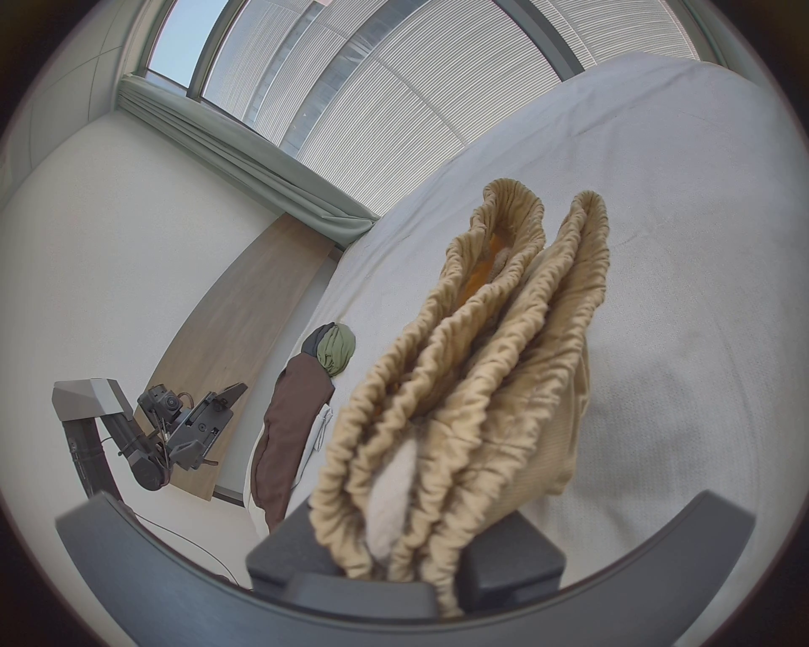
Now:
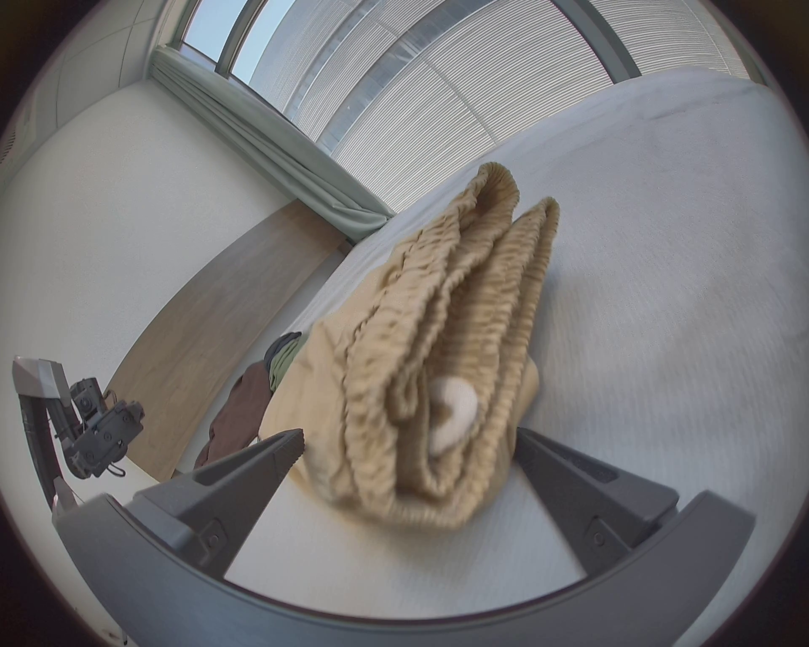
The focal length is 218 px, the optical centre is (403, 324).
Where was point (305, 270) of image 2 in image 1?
[304, 277]
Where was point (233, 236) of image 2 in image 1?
[232, 255]
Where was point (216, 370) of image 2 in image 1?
[242, 380]
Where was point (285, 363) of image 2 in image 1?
[337, 343]
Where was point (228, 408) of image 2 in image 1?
[282, 396]
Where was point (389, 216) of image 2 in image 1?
[374, 220]
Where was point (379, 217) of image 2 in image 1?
[365, 221]
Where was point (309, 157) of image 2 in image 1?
[293, 173]
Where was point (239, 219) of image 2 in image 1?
[234, 238]
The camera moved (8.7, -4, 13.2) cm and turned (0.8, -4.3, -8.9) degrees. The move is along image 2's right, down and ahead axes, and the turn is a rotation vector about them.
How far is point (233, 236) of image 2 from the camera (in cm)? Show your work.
Same point in image 1: (232, 255)
Lens distortion: too large to triangulate
Depth by eye ≈ 86.4 cm
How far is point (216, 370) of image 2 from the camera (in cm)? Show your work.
Same point in image 1: (242, 380)
Lens distortion: too large to triangulate
Depth by eye ≈ 67.7 cm
